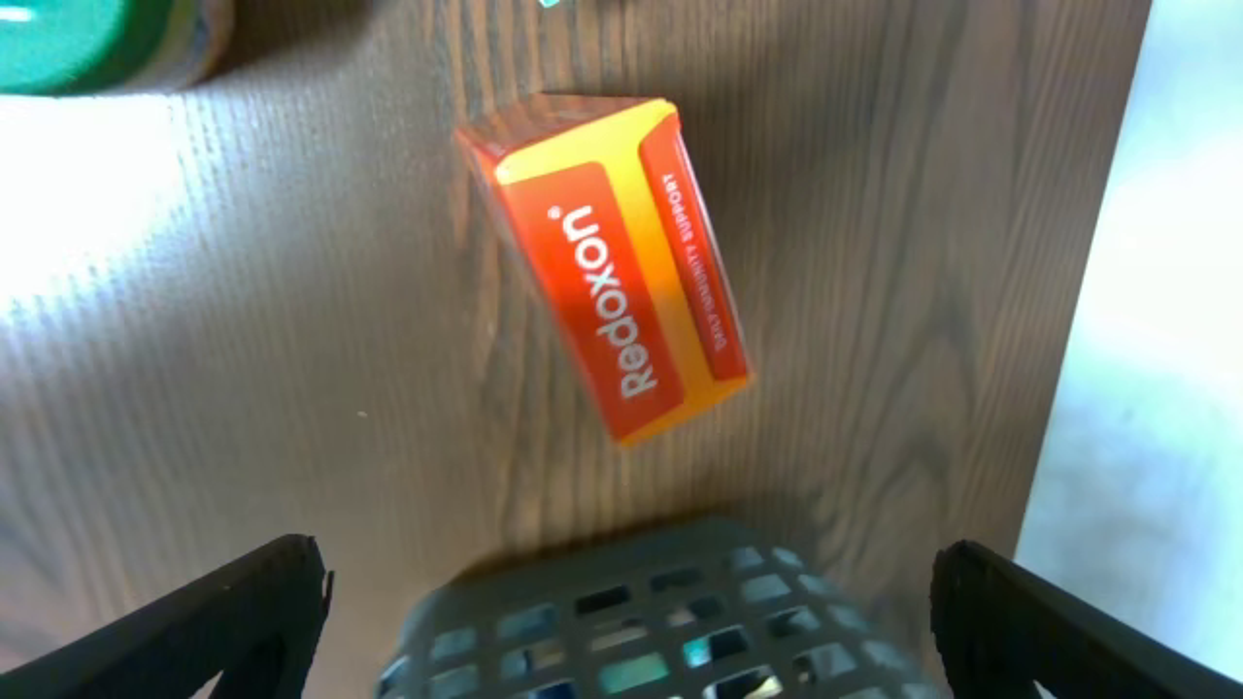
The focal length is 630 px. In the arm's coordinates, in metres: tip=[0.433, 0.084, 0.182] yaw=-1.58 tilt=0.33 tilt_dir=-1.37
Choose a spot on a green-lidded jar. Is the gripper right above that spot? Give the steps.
Green-lidded jar: pixel (84, 47)
Going straight down, the gripper lands at: (477, 264)
Offset right in the image ≈ -0.088 m
Offset up in the image ≈ 0.075 m
Image right, in the arm's axes = (cos(yaw), sin(yaw)) = (cos(-1.58), sin(-1.58)) = (-0.009, -1.000)
Image up, in the arm's axes = (-sin(yaw), cos(yaw)) = (1.000, -0.009)
Move = offset right × image right + offset up × image up = -0.088 × (-0.009, -1.000) + 0.075 × (1.000, -0.009) = (0.076, 0.087) m
New position = tip + move = (0.433, 0.084) + (0.076, 0.087) = (0.509, 0.171) m
Length of the move = √(0.076² + 0.087²) = 0.116 m
Lined up (within 0.02 m)? 0.116 ≥ 0.02, so no
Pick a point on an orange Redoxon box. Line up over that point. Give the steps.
Orange Redoxon box: pixel (579, 164)
Going straight down, the gripper lands at: (477, 264)
Offset right in the image ≈ 0.008 m
Offset up in the image ≈ 0.054 m
Image right, in the arm's axes = (cos(yaw), sin(yaw)) = (cos(-1.58), sin(-1.58)) = (-0.009, -1.000)
Image up, in the arm's axes = (-sin(yaw), cos(yaw)) = (1.000, -0.009)
Move = offset right × image right + offset up × image up = 0.008 × (-0.009, -1.000) + 0.054 × (1.000, -0.009) = (0.054, -0.008) m
New position = tip + move = (0.433, 0.084) + (0.054, -0.008) = (0.487, 0.076) m
Length of the move = √(0.054² + (-0.008)²) = 0.055 m
Lined up before moving (within 0.02 m)? 0.055 ≥ 0.02, so no
